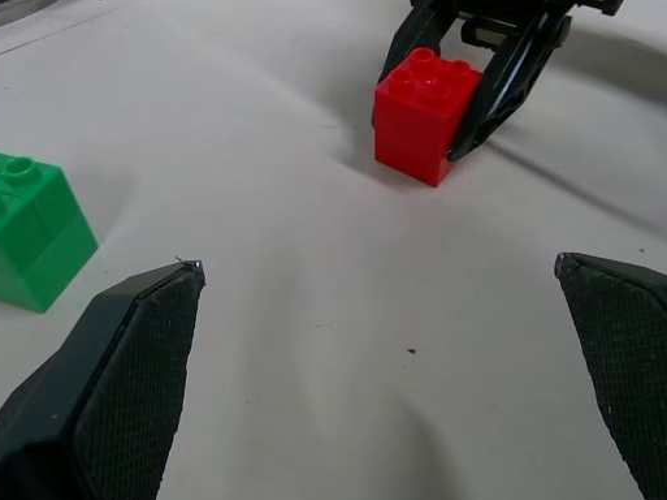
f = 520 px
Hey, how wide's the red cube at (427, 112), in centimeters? 3.4 cm.
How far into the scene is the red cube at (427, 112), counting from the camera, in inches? 7.5 in.
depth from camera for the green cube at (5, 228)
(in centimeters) 14.8 cm.
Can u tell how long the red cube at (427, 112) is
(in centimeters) 4.8 cm.
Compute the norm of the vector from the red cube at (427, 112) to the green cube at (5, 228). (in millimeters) 143 mm.
